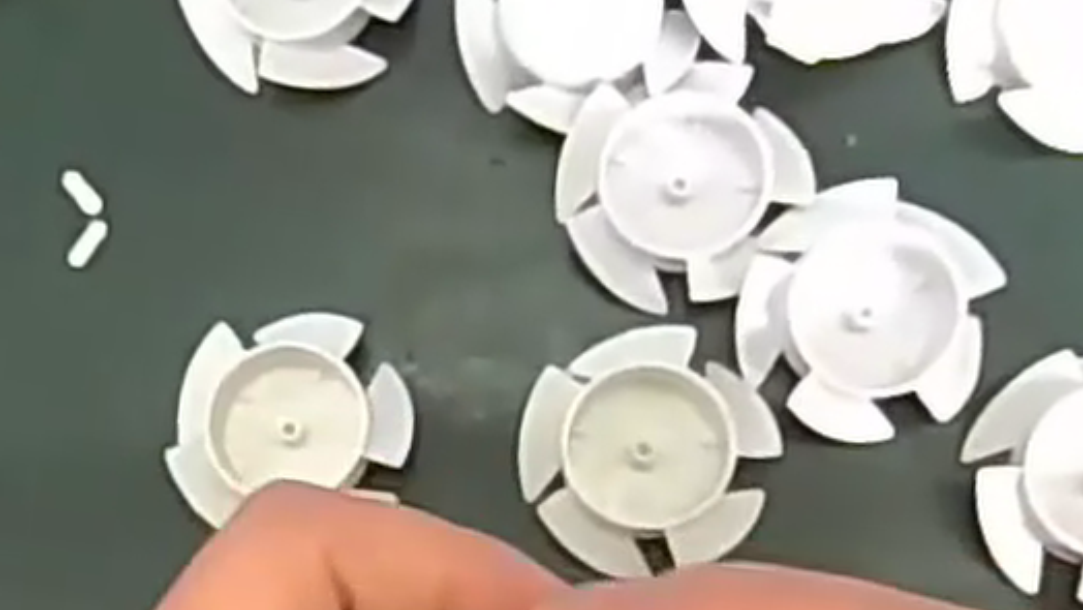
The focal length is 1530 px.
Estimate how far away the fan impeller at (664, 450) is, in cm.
25.7
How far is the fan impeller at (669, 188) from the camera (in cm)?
26.0
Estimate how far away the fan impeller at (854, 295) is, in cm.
25.6
